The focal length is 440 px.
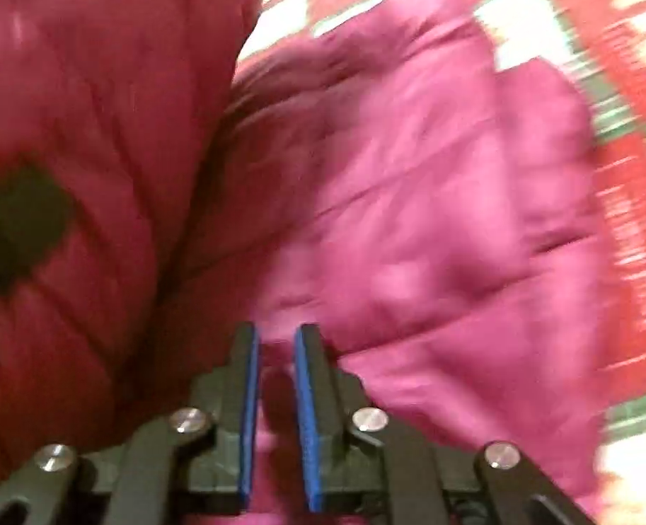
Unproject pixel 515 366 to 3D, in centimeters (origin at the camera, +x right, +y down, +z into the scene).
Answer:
(4.9, 2.7, 10.0)

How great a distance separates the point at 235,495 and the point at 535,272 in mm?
89

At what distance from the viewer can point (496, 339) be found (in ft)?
0.345

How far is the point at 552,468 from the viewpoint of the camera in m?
0.087

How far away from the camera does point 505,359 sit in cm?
10.2

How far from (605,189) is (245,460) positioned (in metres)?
0.140

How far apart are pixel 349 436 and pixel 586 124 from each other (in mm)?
127

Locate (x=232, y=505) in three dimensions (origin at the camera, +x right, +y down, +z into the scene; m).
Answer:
(-0.014, 0.042, 0.065)

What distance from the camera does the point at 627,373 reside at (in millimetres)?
100

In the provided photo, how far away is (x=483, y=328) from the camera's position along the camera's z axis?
4.28 inches

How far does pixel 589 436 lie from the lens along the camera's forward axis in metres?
0.089

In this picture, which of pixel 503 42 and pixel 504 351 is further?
pixel 503 42

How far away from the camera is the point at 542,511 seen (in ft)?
0.188

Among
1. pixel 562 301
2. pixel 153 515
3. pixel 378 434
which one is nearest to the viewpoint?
pixel 153 515

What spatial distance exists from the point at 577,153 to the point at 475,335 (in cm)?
6.5

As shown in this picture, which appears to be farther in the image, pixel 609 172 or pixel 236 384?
pixel 609 172

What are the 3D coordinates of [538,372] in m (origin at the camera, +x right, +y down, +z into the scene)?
(0.055, 0.028, 0.097)

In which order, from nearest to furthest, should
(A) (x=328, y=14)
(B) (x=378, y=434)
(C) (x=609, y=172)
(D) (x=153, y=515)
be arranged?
(D) (x=153, y=515) → (B) (x=378, y=434) → (C) (x=609, y=172) → (A) (x=328, y=14)

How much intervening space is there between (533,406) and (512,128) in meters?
0.081

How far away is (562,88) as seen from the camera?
13.6 cm

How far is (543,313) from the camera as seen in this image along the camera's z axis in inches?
3.92

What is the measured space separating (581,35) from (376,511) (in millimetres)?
216

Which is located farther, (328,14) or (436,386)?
(328,14)
